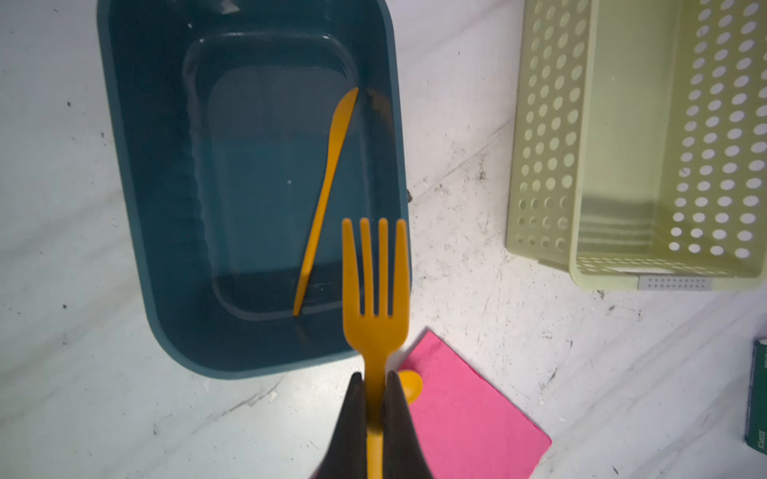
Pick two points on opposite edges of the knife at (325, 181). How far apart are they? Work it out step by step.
Physical size ≈ 17.0 cm
Edges: (295, 295), (349, 92)
Apparent size = √((349 − 295)² + (295 − 92)²) = 210 px
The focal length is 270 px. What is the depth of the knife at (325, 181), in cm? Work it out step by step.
Depth = focal length × physical size ÷ apparent size = 270 × 17.0 ÷ 210 = 21.9 cm
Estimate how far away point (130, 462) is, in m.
0.22
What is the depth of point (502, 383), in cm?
28.7
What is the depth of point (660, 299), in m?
0.32
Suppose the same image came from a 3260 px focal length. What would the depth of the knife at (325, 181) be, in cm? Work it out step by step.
Depth = focal length × physical size ÷ apparent size = 3260 × 17.0 ÷ 210 = 263.9 cm
